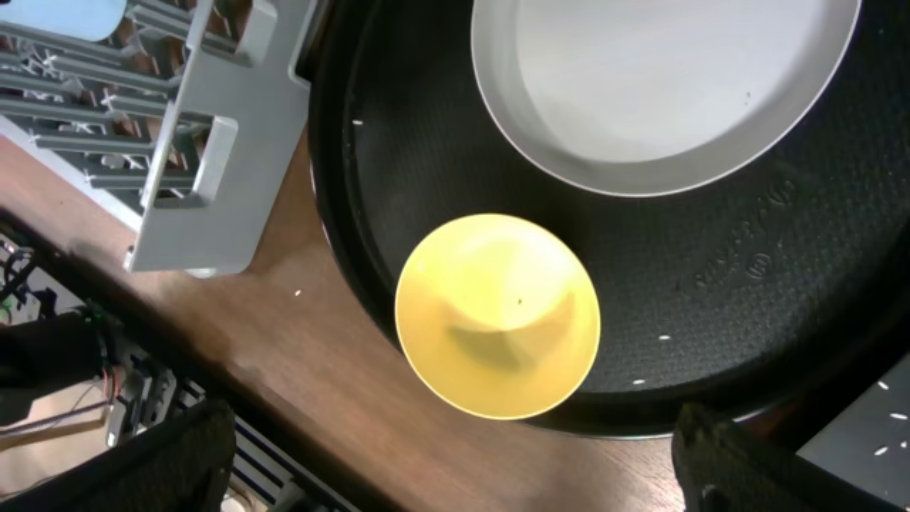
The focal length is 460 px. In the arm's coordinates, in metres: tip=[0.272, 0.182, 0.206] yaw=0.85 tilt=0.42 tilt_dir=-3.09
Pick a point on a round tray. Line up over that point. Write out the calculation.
Round tray: at (747, 268)
Going straight down, the gripper lands at: (551, 269)
Offset right in the picture ≈ 0.109 m
Offset up in the picture ≈ 0.006 m
Picture right, in the arm's axes = (cos(yaw), sin(yaw)) = (cos(0.85), sin(0.85)) = (0.660, 0.751)
Picture up, in the arm's axes = (-sin(yaw), cos(yaw)) = (-0.751, 0.660)
Move = offset right × picture right + offset up × picture up = 0.109 × (0.660, 0.751) + 0.006 × (-0.751, 0.660) = (0.067, 0.086) m
New position = tip + move = (0.272, 0.182) + (0.067, 0.086) = (0.339, 0.268) m
Distance to move = √(0.067² + 0.086²) = 0.109 m
Lined up before moving (within 0.02 m)? 0.109 ≥ 0.02, so no
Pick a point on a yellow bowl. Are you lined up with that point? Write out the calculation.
Yellow bowl: at (498, 312)
Going straight down, the gripper lands at: (551, 269)
Offset right in the picture ≈ -0.035 m
Offset up in the picture ≈ -0.032 m
Picture right, in the arm's axes = (cos(yaw), sin(yaw)) = (cos(0.85), sin(0.85)) = (0.660, 0.751)
Picture up, in the arm's axes = (-sin(yaw), cos(yaw)) = (-0.751, 0.660)
Move = offset right × picture right + offset up × picture up = -0.035 × (0.660, 0.751) + (-0.032) × (-0.751, 0.660) = (0.001, -0.047) m
New position = tip + move = (0.272, 0.182) + (0.001, -0.047) = (0.273, 0.135) m
Distance to move = √(0.001² + (-0.047)²) = 0.047 m
Lined up (within 0.02 m)? 0.047 ≥ 0.02, so no
